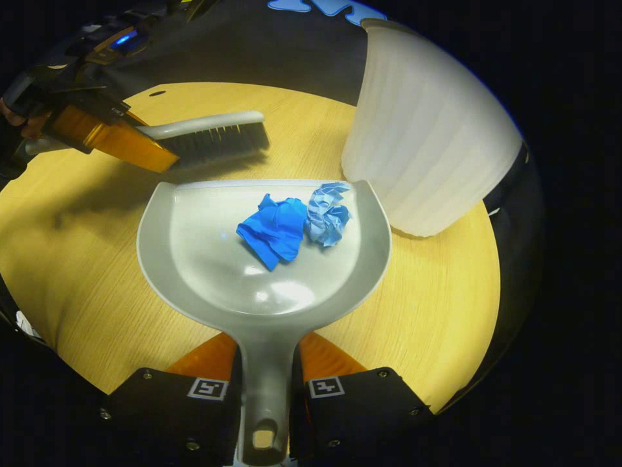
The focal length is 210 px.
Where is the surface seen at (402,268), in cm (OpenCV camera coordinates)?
(9.4, 3.7, 20.0)

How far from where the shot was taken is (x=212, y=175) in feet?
0.702

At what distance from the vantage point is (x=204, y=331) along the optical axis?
13.5cm

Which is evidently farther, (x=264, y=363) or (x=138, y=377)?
(x=264, y=363)

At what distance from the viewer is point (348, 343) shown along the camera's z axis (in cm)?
15.5

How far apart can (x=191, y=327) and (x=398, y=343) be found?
0.184 m

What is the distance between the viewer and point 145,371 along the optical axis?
1.96 inches

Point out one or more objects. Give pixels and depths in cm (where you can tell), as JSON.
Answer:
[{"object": "white garbage bin", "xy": [429, 149]}, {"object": "dustpan", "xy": [221, 259], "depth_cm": 15.3}]

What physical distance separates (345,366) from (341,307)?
5.3cm

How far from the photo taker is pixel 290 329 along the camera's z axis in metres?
0.120

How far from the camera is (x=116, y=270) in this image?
13.5cm

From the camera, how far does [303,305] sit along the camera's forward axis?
14.7 centimetres

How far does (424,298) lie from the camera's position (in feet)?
0.617

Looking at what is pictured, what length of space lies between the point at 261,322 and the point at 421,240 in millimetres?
198

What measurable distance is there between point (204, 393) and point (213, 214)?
0.154 metres

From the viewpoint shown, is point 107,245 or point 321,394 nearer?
point 321,394

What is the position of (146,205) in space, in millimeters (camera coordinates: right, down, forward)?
(-171, -40, 176)
